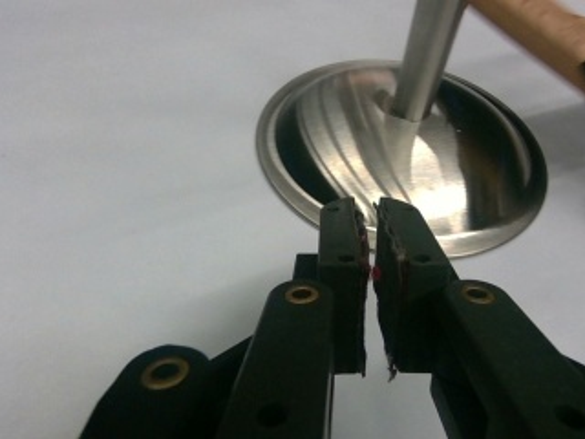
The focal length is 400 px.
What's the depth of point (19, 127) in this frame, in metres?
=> Estimated at 0.210 m.
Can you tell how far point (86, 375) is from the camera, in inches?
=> About 5.3 in.
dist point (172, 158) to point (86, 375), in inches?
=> Close to 4.0 in.
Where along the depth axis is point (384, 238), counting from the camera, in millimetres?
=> I'd say 89 mm.
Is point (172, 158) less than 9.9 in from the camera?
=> yep
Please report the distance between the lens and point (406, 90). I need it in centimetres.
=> It's roughly 17.4 cm from the lens.
